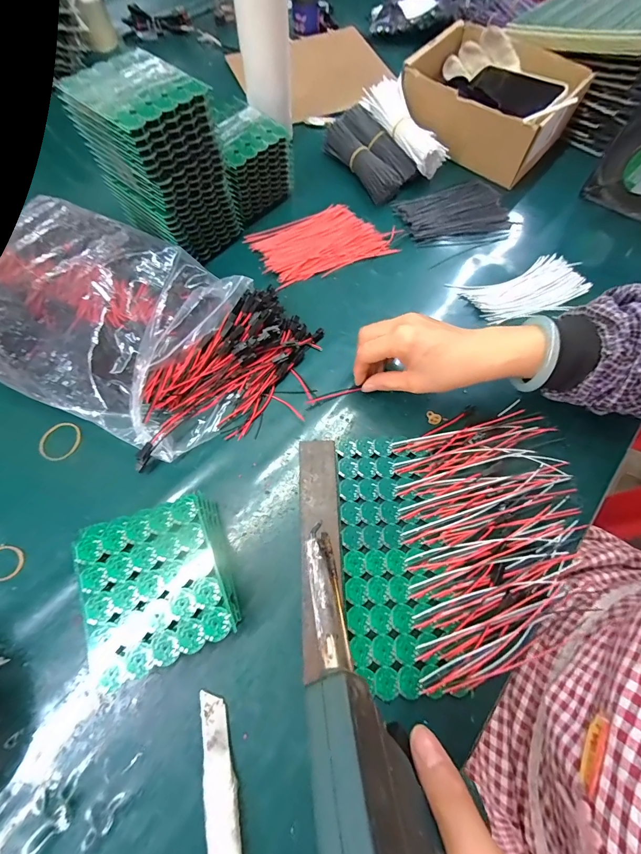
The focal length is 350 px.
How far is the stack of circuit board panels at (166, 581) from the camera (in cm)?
28.3
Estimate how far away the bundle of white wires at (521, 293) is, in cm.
44.2
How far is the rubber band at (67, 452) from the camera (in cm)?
35.1
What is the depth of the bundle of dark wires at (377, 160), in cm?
52.3
